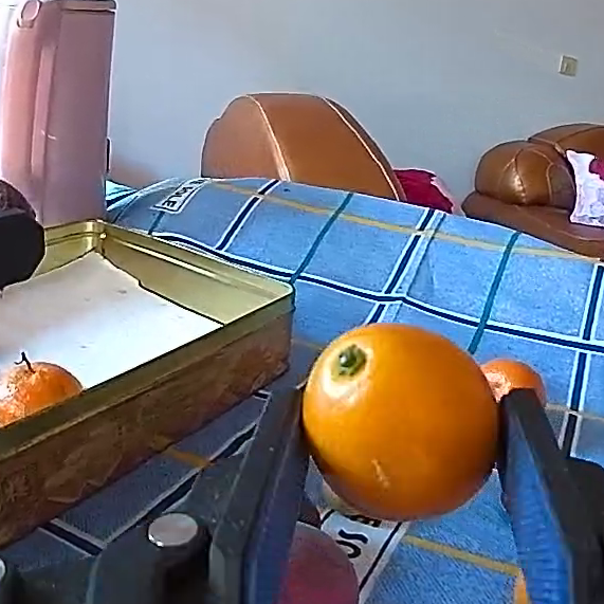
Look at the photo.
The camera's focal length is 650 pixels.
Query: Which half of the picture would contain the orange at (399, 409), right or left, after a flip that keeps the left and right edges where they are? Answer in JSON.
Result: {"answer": "right"}
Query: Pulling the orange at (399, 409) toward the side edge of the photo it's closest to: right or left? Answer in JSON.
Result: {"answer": "right"}
